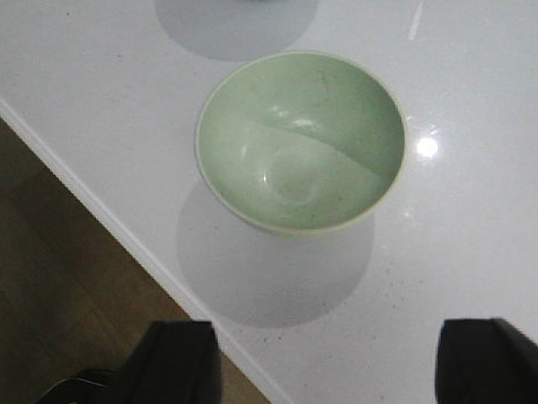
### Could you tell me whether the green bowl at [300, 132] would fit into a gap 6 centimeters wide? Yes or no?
no

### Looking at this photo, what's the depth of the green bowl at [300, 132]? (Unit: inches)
Roughly 15.6 inches from the viewpoint.

